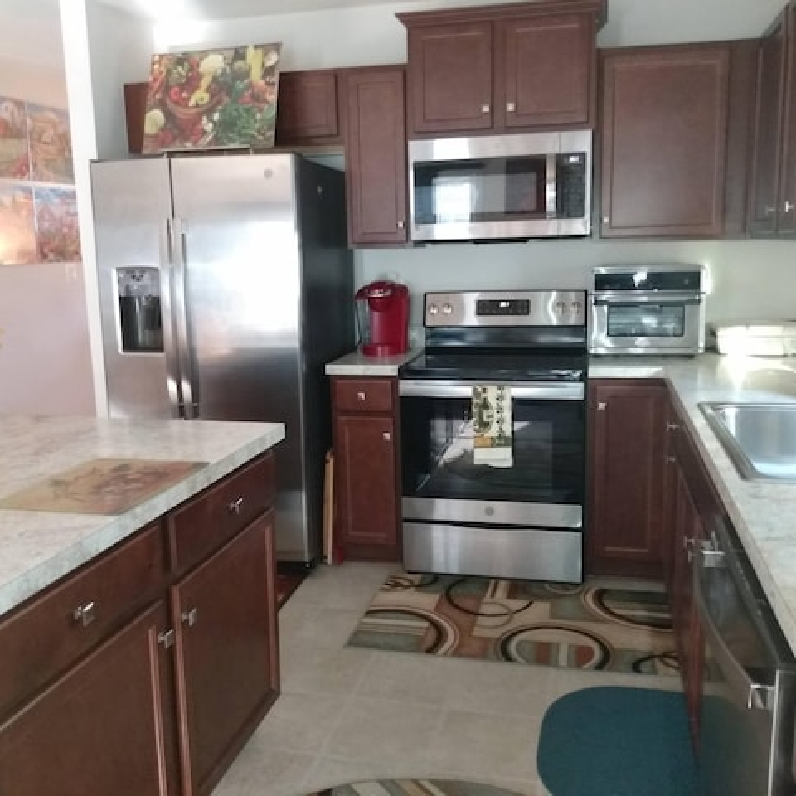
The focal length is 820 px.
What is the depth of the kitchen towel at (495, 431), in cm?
327.3
